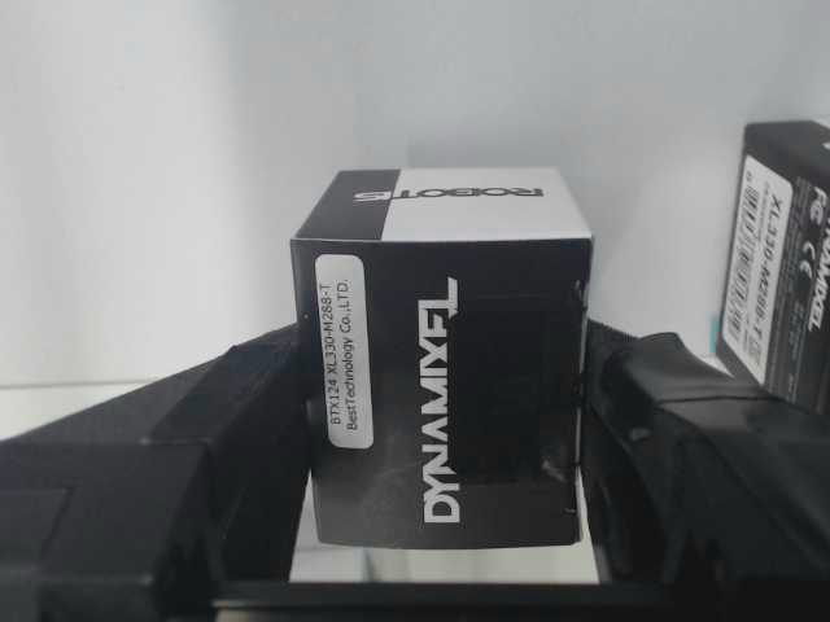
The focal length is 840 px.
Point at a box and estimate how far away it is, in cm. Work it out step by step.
Position in the image: (442, 277)
Edge pixels: (302, 358), (581, 358)
Size in the image = 581 - 302 = 279 px
Real size ≈ 4.5 cm
Depth = focal length × real size / size in the image = 840 × 4.5 / 279 = 13.5 cm
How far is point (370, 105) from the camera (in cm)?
18.9
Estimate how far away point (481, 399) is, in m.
0.138
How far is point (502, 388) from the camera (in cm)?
13.7
